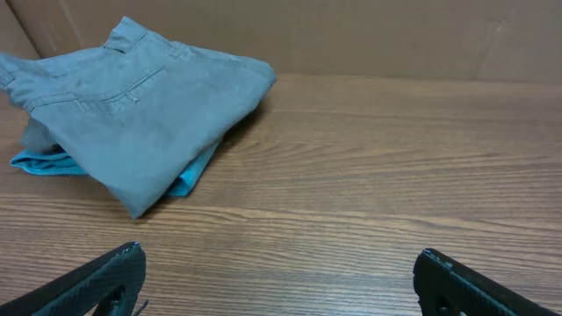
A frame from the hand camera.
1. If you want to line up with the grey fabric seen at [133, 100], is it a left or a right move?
The grey fabric seen at [133, 100]? left.
